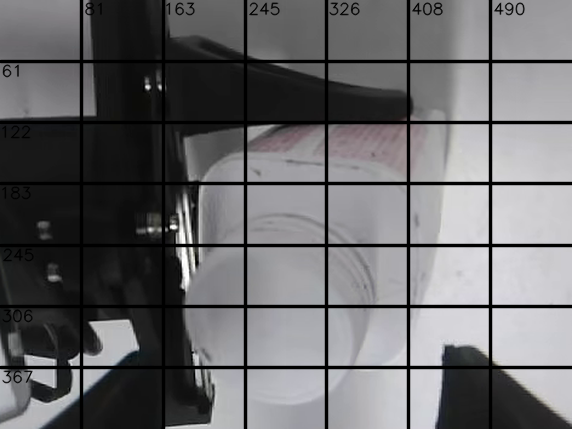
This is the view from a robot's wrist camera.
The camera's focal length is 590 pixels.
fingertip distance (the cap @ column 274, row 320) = 0.016 m
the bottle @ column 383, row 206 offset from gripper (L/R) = 0.019 m to the right
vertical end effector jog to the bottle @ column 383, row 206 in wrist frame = 0.031 m up
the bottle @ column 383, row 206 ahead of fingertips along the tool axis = 0.027 m
